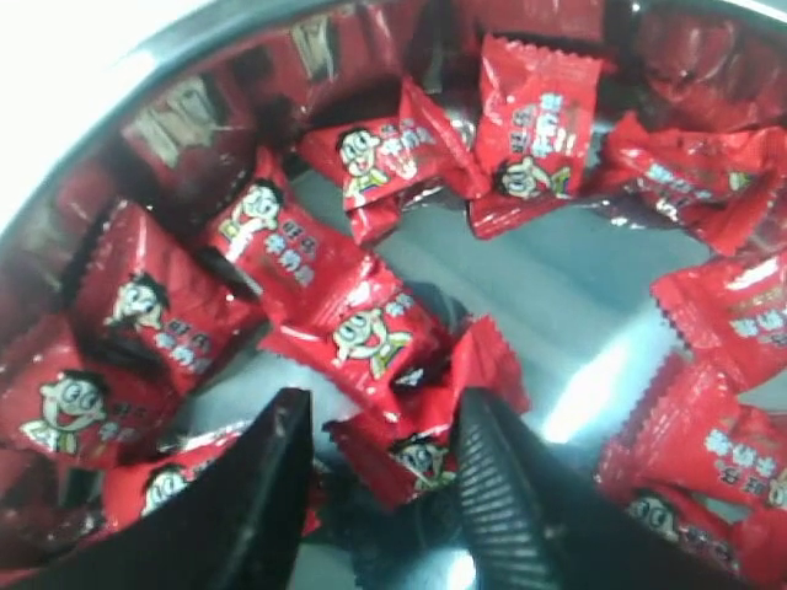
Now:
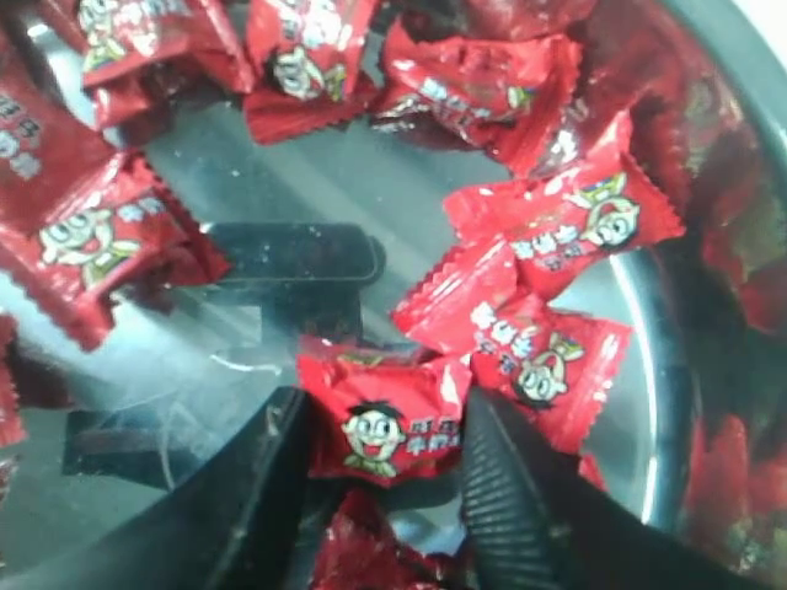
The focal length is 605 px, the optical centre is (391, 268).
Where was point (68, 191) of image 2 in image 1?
[331, 291]
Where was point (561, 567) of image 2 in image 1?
on the gripper
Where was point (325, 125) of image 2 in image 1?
[537, 216]
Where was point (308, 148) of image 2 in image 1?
[523, 237]
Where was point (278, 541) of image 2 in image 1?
on the gripper
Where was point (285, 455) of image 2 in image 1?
on the gripper
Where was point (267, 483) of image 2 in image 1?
on the gripper
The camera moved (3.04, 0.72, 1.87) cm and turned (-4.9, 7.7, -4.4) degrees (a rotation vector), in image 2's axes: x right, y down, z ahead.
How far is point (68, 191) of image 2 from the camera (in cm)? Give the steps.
Match in image 1: (331, 291)
Lens distortion: small
With the camera's turn undone = (331, 291) rotated by (4.9, -7.7, 4.4) degrees = (248, 231)
Disparity in x = 248 - 68 = 180 px
Pixels from centre = 248 - 391 = -143 px
Depth = (focal length · move right - pixels from centre · move ahead) / disparity = (605 · 3.04 - (-143) · 1.87) / 180 = (1839.2 - (-267.41)) / 180 = 2106.61 / 180 = 11.7 cm
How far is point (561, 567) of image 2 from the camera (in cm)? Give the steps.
Match in image 1: it moves with the camera, so can't triangulate
Estimated depth ≈ 6.4 cm
